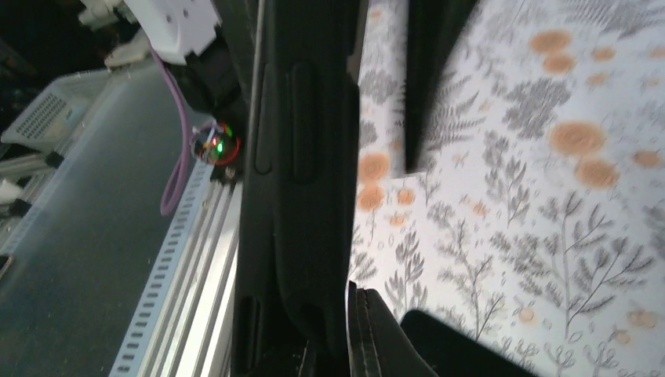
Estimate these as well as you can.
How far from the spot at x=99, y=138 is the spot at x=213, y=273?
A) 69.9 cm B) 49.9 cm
B

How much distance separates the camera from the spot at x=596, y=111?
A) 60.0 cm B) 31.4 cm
B

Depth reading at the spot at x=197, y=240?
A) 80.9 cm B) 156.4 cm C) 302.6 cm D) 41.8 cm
D

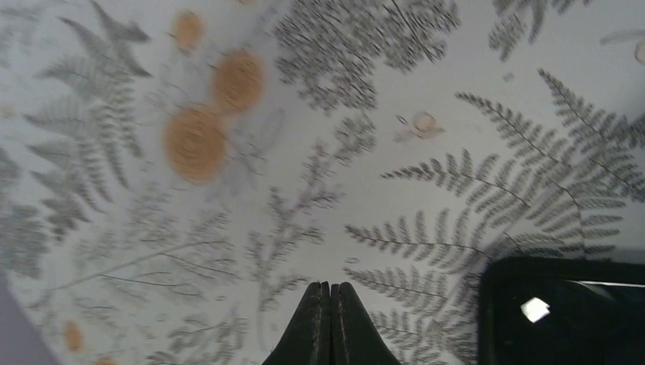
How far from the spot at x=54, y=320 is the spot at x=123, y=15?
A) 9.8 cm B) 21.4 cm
B

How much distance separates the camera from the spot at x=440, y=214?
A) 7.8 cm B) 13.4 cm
B

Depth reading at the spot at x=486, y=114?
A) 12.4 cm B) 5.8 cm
A

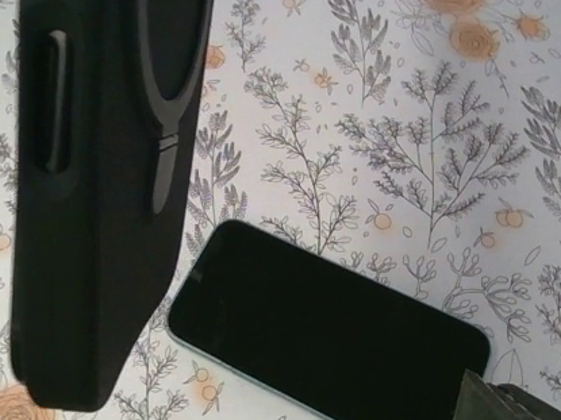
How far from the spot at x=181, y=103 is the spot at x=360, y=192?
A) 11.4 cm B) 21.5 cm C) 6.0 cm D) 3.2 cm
B

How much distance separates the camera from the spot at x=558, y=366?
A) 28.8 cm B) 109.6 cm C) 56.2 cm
A

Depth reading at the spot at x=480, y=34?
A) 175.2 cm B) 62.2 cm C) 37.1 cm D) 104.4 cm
C

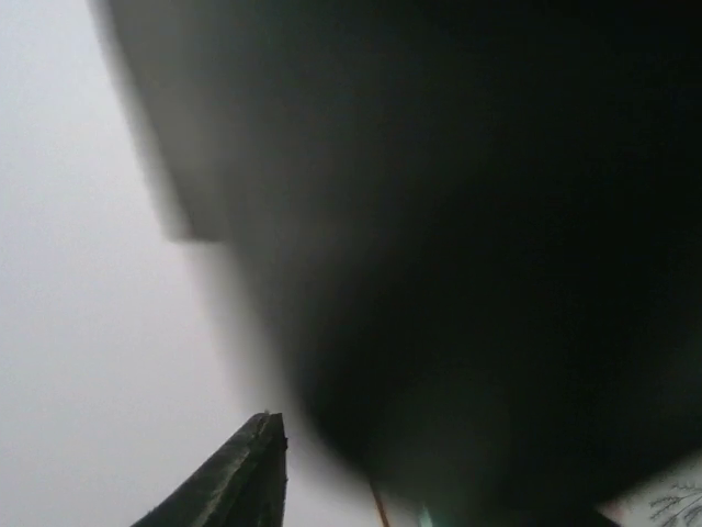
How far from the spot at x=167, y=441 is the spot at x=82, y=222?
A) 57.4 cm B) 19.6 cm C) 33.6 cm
B

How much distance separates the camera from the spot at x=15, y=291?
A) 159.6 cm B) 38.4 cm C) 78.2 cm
B

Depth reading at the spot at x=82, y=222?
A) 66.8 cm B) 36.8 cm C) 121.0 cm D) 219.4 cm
B

